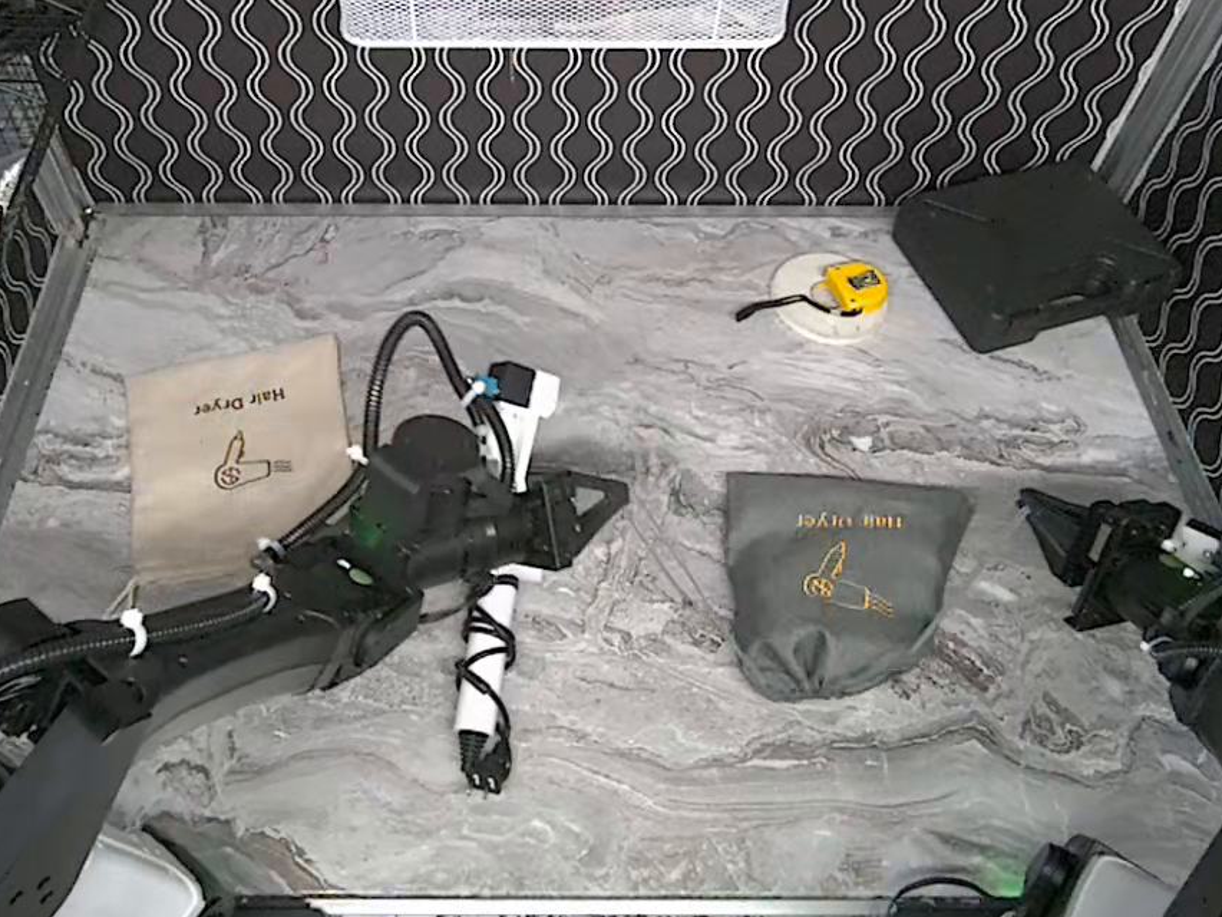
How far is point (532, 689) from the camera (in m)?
0.885
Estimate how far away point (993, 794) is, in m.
0.839
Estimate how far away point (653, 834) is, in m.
0.818
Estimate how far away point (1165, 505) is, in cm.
77.5
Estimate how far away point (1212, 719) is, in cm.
61.1
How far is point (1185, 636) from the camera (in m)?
0.663
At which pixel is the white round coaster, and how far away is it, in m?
(802, 274), 1.168 m
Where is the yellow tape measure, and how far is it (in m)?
(859, 287), 1.128 m
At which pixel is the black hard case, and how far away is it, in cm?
(1069, 241), 114.3 cm
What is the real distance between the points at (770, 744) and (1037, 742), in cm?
21.4
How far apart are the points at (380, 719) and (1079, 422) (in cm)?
72.4
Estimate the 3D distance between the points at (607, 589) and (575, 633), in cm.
5.0
